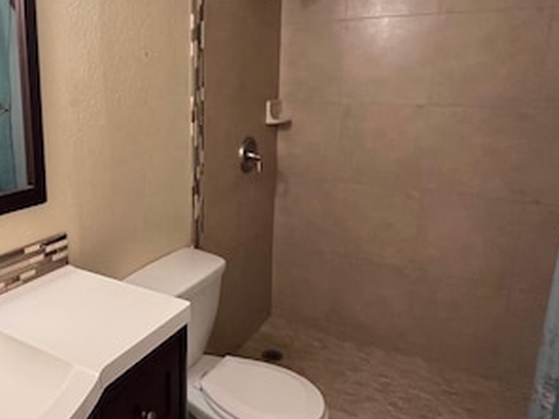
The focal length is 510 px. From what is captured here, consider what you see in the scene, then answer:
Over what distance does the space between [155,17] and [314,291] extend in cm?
165

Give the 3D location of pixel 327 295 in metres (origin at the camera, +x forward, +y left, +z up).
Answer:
(2.73, -0.21, -0.43)

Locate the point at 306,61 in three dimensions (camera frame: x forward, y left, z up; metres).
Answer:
(2.49, -0.11, 0.71)

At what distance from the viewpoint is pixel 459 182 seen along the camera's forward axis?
94.3 inches

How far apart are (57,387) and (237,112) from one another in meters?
1.51

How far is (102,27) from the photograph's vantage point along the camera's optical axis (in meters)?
1.39

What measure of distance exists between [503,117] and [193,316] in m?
1.48

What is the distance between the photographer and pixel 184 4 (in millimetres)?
1745

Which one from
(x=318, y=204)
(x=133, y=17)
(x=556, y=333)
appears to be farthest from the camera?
(x=318, y=204)

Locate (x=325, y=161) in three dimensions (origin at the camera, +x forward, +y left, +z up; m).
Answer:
(2.58, -0.20, 0.24)

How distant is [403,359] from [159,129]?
1651 millimetres

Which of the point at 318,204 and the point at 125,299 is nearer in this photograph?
the point at 125,299

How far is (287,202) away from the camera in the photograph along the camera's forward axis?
8.83 feet

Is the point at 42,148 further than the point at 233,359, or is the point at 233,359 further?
the point at 233,359

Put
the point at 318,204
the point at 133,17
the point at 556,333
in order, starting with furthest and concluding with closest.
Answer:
the point at 318,204
the point at 556,333
the point at 133,17

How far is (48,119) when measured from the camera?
4.13 feet

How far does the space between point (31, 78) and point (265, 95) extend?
1389mm

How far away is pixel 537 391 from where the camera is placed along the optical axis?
188 cm

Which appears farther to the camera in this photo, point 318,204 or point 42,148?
point 318,204

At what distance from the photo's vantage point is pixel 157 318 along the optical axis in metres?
1.13

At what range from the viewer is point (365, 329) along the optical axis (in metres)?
2.71

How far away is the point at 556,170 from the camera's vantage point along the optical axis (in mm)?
2246

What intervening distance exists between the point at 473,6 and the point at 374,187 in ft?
2.77
